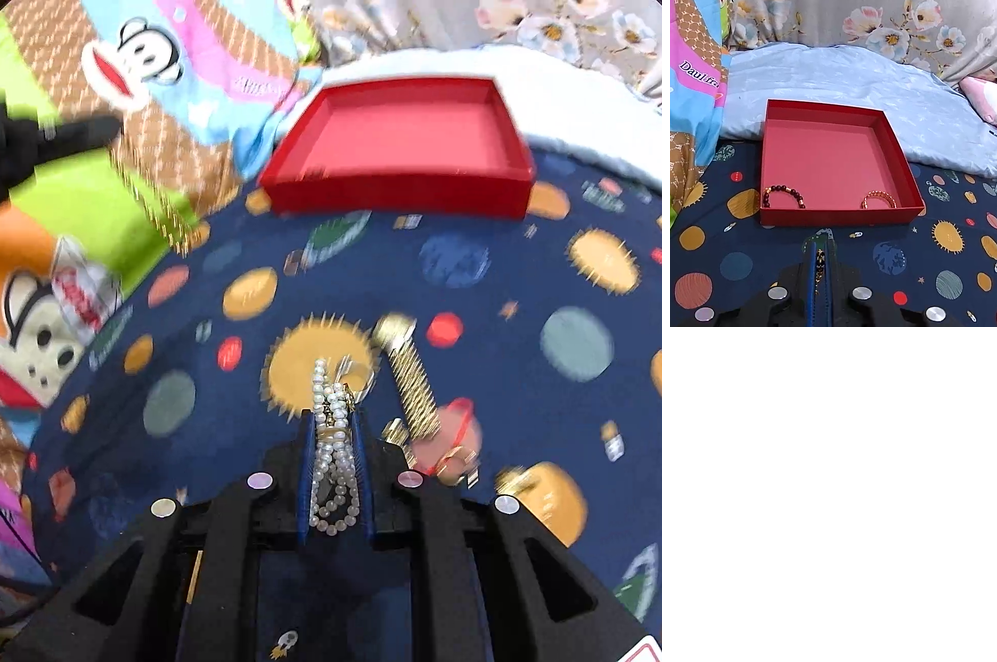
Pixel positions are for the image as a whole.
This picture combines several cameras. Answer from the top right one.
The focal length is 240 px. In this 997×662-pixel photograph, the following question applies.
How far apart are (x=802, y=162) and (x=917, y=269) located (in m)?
0.253

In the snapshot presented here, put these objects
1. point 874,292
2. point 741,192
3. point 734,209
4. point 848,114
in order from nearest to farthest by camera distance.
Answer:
point 874,292 → point 734,209 → point 741,192 → point 848,114

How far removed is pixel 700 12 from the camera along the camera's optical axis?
1.660 feet

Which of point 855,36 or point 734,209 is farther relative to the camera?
point 855,36

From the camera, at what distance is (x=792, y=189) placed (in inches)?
14.08

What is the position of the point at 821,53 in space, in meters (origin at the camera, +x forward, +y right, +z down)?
(1.030, -0.052, -0.519)

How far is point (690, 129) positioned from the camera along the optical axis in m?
0.353

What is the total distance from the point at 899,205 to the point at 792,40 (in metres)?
1.018

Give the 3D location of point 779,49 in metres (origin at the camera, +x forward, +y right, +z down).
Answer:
(0.956, -0.231, -0.510)

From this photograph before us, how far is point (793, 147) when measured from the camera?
42.7 cm

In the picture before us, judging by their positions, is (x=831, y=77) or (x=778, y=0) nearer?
(x=831, y=77)

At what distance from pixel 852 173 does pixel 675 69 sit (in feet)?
1.447

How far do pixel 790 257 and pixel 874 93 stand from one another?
2.049 ft

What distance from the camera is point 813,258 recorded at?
10.0cm

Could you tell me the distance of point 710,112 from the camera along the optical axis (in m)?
0.414

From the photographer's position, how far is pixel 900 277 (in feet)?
0.938

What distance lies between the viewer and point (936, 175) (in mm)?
516
